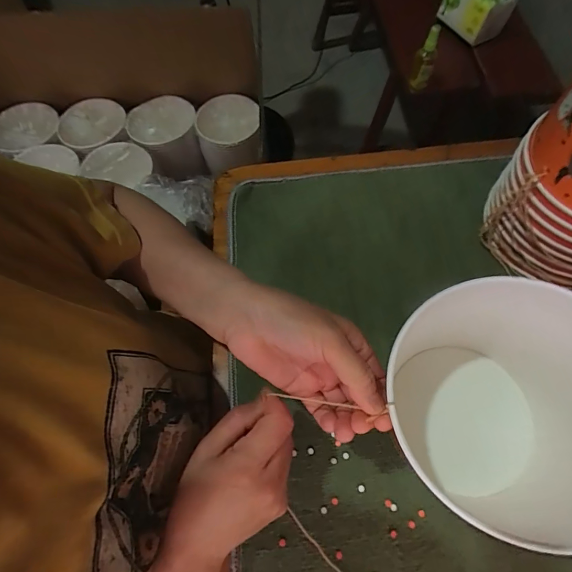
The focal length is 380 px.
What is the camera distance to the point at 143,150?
0.855 m

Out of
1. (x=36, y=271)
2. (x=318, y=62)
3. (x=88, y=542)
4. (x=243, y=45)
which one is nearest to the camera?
(x=88, y=542)

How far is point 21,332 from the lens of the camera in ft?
0.678

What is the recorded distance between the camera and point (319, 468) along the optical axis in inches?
13.55

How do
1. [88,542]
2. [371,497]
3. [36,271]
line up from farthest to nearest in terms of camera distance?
[371,497] → [36,271] → [88,542]

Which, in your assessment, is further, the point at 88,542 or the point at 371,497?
the point at 371,497

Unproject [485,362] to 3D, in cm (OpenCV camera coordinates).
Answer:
(18.9, 7.3, 35.6)

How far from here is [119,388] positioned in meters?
0.248

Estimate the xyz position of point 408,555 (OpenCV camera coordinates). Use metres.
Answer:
(0.102, 0.225, 0.312)

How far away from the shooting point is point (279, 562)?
0.314m

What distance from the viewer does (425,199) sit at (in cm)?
47.9

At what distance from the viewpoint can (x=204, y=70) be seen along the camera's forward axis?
89.0 cm

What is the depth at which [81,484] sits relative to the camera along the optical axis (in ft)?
0.705

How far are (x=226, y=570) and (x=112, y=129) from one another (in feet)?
3.130

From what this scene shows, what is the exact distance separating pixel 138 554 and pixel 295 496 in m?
0.141

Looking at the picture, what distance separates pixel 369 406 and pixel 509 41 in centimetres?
96.8

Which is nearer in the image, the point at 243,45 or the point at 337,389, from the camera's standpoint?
the point at 337,389

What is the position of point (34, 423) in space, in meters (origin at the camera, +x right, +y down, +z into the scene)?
(-0.134, 0.073, 0.200)

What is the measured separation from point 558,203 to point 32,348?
1.368ft

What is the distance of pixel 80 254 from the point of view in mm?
279

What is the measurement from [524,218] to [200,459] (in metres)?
0.364

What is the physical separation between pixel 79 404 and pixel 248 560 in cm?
20.7

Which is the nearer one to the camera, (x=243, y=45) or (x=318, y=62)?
(x=243, y=45)
